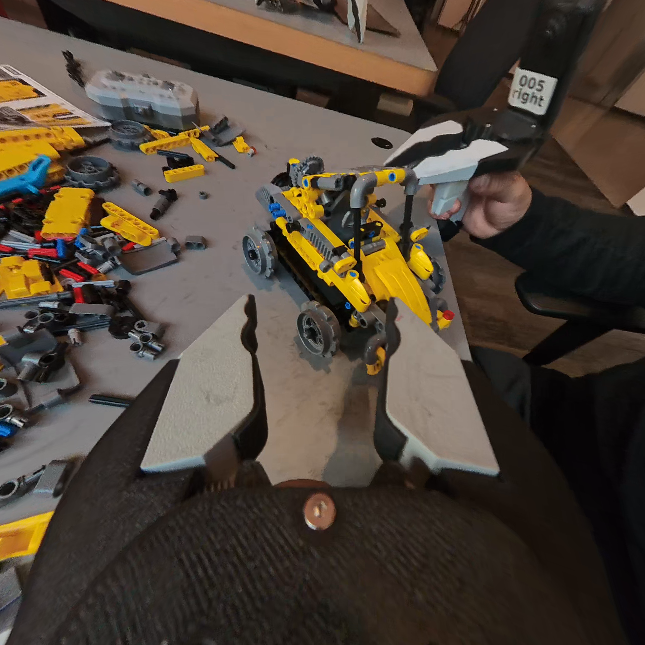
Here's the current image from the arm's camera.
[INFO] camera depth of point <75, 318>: 172 millimetres.
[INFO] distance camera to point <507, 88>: 3468 millimetres.
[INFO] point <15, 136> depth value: 232 millimetres.
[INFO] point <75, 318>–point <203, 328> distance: 76 millimetres.
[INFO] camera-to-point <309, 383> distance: 181 millimetres.
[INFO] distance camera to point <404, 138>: 451 millimetres.
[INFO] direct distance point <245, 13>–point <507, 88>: 4722 millimetres.
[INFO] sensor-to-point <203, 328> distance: 188 millimetres.
